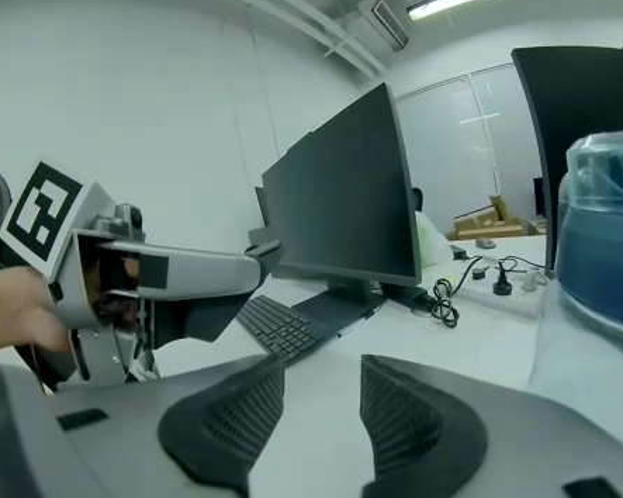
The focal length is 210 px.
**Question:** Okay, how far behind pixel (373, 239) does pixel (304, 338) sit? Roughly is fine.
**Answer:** around 55 millimetres

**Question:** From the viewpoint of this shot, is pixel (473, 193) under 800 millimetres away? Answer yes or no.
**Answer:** no

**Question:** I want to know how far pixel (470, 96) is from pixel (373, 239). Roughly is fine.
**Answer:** around 2769 millimetres

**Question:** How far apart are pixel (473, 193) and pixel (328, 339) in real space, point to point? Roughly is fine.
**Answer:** around 2554 millimetres

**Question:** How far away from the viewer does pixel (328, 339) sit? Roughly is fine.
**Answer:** around 403 millimetres

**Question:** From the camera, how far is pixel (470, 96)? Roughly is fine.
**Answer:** around 1735 millimetres

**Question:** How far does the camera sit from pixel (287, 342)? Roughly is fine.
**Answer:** around 418 millimetres

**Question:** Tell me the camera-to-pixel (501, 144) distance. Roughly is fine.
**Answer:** around 1665 millimetres

